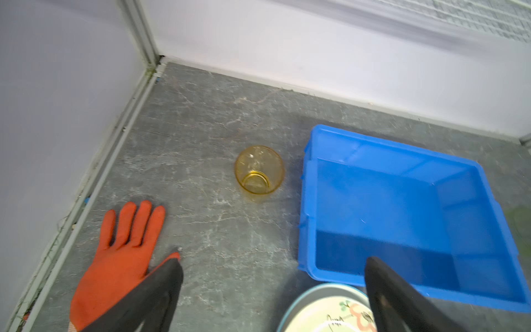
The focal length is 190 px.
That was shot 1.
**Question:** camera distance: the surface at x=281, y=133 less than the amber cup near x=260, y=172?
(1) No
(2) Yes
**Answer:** 1

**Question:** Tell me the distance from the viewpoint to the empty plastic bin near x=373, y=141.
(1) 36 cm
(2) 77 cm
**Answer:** 1

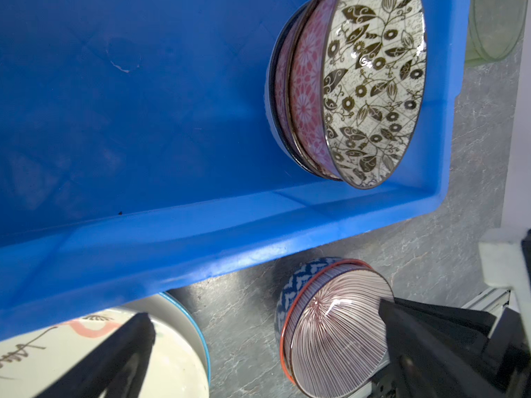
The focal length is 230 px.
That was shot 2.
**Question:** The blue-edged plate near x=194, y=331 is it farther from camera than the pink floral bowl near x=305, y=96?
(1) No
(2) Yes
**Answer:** 2

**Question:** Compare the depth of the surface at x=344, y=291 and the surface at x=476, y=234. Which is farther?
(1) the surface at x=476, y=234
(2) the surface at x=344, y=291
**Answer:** 1

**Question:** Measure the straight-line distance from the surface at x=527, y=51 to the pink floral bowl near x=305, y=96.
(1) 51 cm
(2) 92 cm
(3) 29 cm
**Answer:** 1

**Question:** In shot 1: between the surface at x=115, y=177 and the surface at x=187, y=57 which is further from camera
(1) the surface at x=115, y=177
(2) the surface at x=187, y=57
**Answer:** 2

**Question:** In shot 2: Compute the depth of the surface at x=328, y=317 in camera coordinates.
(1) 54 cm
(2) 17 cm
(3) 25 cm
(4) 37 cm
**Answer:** 3

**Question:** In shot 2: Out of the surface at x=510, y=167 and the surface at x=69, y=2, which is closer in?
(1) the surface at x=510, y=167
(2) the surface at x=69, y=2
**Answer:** 2

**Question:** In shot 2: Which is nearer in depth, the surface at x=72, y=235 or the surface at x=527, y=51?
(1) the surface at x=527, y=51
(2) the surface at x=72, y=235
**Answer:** 2

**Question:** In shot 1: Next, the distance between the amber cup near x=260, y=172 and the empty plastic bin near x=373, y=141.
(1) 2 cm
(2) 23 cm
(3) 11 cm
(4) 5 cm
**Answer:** 2

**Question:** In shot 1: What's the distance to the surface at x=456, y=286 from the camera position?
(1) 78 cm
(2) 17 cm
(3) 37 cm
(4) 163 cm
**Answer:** 3

